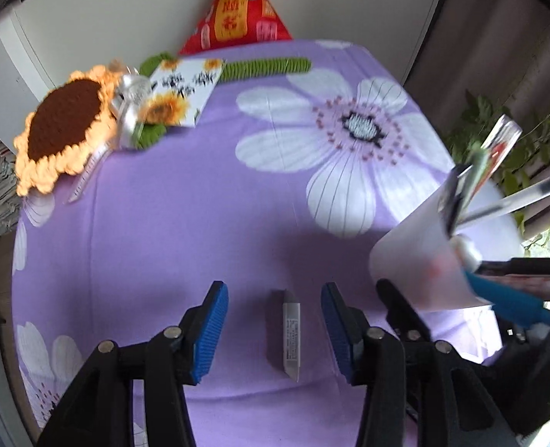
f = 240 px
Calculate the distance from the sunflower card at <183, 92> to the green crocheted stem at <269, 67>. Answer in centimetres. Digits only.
10.8
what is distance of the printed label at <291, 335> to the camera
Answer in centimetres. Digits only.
13.7
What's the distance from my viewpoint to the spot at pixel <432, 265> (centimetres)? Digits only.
9.6
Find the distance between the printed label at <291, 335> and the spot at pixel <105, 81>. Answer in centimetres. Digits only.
34.0
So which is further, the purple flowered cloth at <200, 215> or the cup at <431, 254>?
purple flowered cloth
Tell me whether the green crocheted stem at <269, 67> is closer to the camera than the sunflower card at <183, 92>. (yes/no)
No
